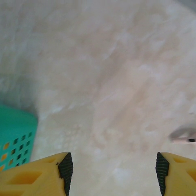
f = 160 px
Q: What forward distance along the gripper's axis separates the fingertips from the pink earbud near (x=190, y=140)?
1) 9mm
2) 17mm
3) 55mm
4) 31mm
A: 3)
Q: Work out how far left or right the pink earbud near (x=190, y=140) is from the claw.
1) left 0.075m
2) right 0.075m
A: 2)
